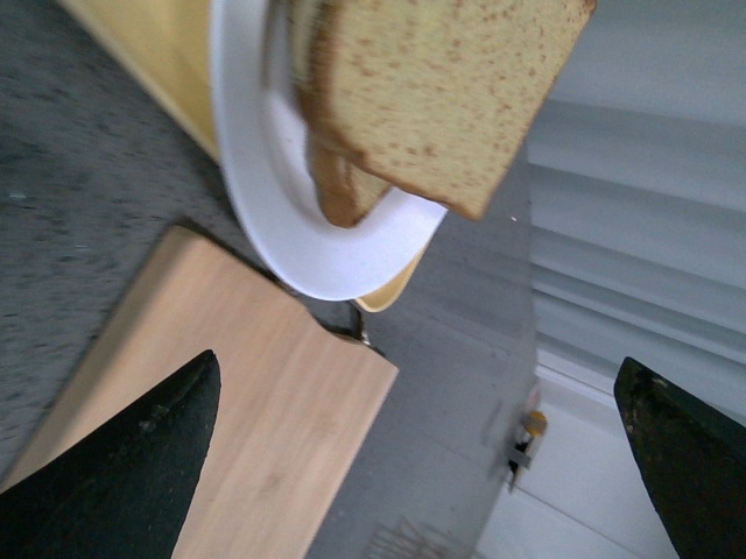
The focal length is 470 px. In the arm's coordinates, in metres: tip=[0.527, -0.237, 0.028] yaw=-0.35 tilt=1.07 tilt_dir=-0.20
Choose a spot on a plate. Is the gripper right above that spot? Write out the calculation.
Plate: pixel (251, 175)
Spot straight below the gripper: (94, 268)
Offset right in the picture ≈ 0.030 m
Offset up in the picture ≈ 0.031 m
Picture right, in the arm's axes = (cos(yaw), sin(yaw)) = (cos(-0.35), sin(-0.35)) = (0.939, -0.343)
Picture up, in the arm's axes = (-sin(yaw), cos(yaw)) = (0.343, 0.939)
Move = offset right × picture right + offset up × picture up = 0.030 × (0.939, -0.343) + 0.031 × (0.343, 0.939) = (0.039, 0.019) m
Target = tip + move = (0.527, -0.237) + (0.039, 0.019) = (0.566, -0.218) m
Length of the move = √(0.039² + 0.019²) = 0.043 m
Lined up (within 0.02 m)? 0.043 ≥ 0.02, so no
